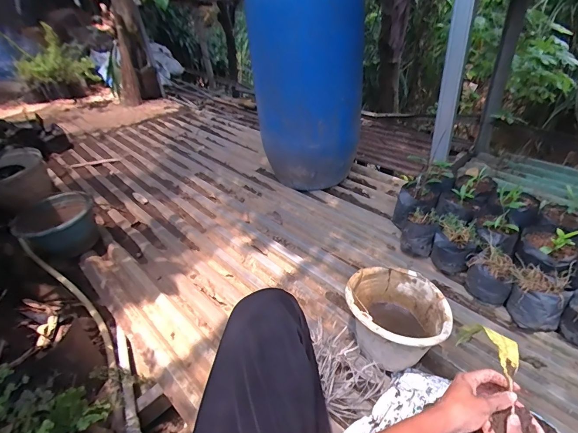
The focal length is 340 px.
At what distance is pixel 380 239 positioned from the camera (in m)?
1.24

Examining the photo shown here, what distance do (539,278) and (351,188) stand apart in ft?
2.78

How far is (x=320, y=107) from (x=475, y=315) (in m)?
0.93

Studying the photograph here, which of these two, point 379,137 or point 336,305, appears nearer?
point 336,305

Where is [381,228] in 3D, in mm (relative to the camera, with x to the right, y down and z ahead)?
(368, 46, 1302)

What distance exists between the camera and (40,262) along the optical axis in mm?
1179

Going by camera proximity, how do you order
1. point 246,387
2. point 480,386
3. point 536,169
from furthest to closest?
point 536,169
point 480,386
point 246,387

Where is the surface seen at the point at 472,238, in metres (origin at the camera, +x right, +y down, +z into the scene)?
(0.574, 0.067, 1.002)

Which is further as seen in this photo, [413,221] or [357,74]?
[357,74]

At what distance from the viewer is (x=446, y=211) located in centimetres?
110.1

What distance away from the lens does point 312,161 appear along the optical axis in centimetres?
143.0

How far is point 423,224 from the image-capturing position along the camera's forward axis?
1103 mm

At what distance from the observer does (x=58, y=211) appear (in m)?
1.29

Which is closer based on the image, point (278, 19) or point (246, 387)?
point (246, 387)

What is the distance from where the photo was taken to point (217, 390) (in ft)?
1.50

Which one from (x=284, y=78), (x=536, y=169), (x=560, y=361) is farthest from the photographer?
(x=536, y=169)

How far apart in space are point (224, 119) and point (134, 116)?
24.20 inches

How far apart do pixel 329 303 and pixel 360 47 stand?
0.99 meters

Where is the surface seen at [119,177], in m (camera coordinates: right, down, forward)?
(-0.821, -0.194, 1.741)

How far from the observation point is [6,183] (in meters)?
1.33

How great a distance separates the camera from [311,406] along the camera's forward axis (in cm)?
44.7

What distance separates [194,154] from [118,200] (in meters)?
0.52

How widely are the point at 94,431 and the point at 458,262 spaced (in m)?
0.98
